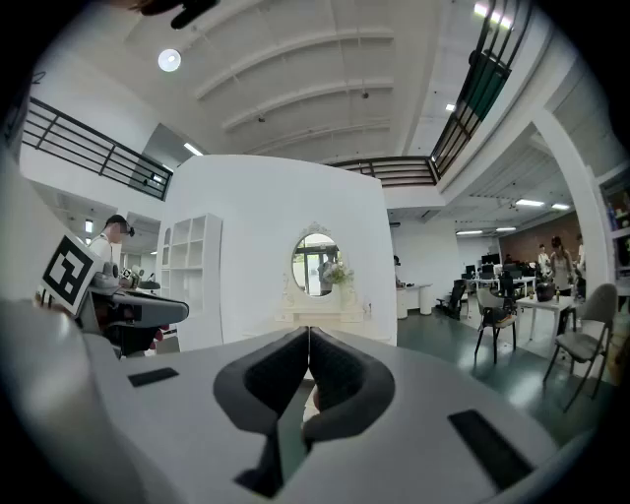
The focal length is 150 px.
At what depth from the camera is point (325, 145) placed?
454.5 cm

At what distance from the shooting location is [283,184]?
149.9 centimetres

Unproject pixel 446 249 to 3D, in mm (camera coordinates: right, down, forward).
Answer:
(3679, -142, 3240)

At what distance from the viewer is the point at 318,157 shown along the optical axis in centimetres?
511.0

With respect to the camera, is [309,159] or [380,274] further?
[309,159]

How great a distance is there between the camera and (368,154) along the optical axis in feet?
15.698

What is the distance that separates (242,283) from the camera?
4.789 ft

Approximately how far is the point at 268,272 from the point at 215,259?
728 mm

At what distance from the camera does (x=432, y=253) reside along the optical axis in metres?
3.310

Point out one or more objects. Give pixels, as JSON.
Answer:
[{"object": "mirror", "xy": [316, 263]}]

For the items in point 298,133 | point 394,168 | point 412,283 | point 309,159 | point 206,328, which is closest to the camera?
point 206,328

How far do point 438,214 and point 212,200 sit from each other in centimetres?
471.9

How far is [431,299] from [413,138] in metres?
4.499

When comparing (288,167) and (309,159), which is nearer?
(288,167)

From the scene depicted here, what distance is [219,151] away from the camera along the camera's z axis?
395.3cm

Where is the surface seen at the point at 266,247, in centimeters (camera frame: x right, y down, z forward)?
(-44.8, -7.1, 144.1)

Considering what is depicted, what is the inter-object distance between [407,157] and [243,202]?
3.553 metres

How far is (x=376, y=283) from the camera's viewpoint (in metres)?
1.193
